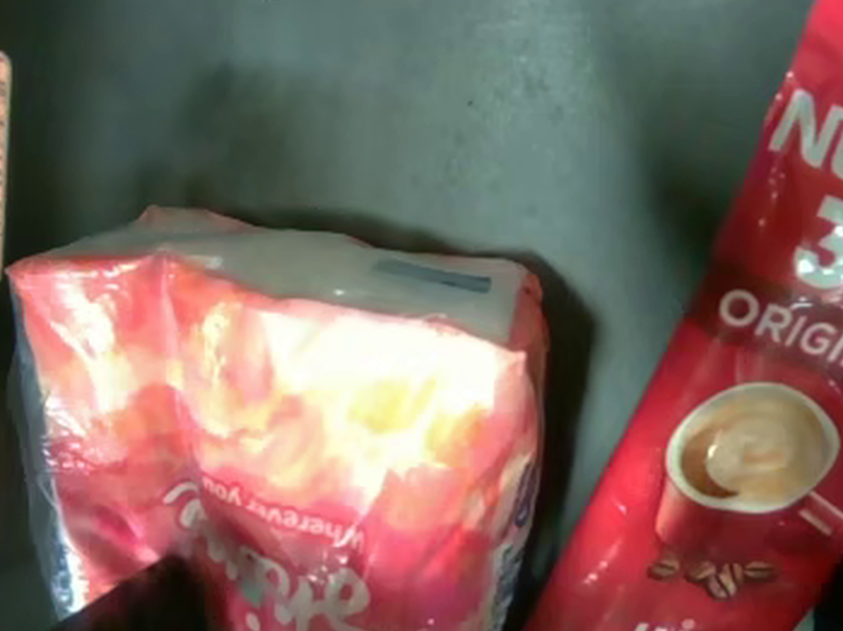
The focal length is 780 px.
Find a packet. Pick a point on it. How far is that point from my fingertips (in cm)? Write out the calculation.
Where the fingertips would meet: at (507, 601), depth ≈ 9.5 cm
Packet: at (280, 379), depth ≈ 8.0 cm
Forward = object depth - fingertip depth = 8.0 - 9.5 = -1.5 cm
Right of the fingertips ≈ -2.3 cm
Down from the fingertips ≈ -2.8 cm
Total distance = sqrt(forward^2 + right^2 + down^2) = sqrt((-1.5)^2 + (-2.3)^2 + (-2.8)^2) = 3.9 cm
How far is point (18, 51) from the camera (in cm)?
9.6
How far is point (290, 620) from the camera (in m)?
0.087
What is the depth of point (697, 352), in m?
0.088
